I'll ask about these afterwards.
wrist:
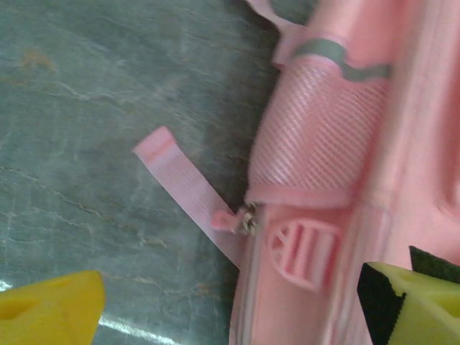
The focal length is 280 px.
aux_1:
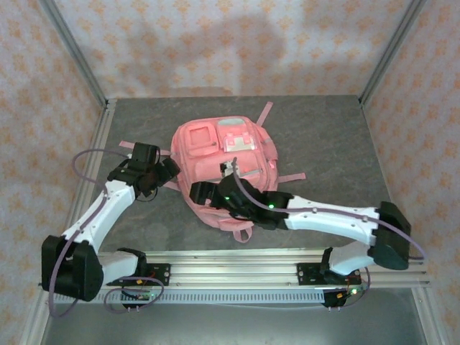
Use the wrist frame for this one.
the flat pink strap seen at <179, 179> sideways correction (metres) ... left 0.035
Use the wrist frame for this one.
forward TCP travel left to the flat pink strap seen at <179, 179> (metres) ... 0.104
